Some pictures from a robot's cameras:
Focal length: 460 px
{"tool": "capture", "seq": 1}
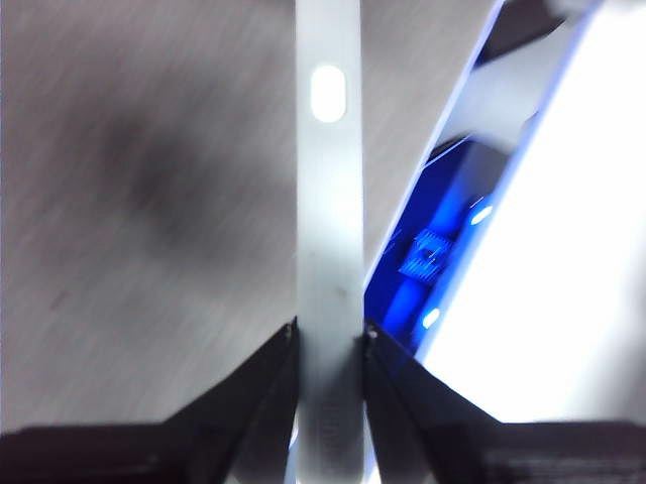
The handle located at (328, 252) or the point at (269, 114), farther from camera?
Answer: The point at (269, 114).
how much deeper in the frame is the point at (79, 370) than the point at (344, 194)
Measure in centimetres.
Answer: Roughly 14.4 cm.
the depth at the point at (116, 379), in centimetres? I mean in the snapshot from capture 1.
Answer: Roughly 26.1 cm.
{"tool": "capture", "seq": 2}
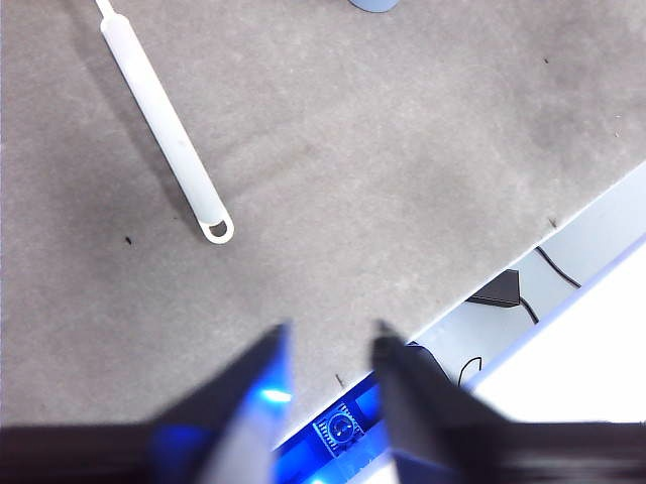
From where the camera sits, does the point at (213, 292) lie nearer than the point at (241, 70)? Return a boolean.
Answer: True
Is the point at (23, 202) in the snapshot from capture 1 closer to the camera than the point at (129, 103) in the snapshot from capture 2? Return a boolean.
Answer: True
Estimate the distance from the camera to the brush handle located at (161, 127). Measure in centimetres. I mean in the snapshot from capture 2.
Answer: Roughly 29.3 cm.
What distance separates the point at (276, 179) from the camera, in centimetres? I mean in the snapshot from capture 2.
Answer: Roughly 32.3 cm.
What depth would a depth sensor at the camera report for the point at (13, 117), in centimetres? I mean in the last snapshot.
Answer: Roughly 28.7 cm.
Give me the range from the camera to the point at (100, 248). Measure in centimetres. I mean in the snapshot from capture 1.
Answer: Roughly 26.2 cm.
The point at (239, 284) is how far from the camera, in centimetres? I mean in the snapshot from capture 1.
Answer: Roughly 26.4 cm.
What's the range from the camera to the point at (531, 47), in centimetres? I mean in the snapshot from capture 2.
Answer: Roughly 43.0 cm.
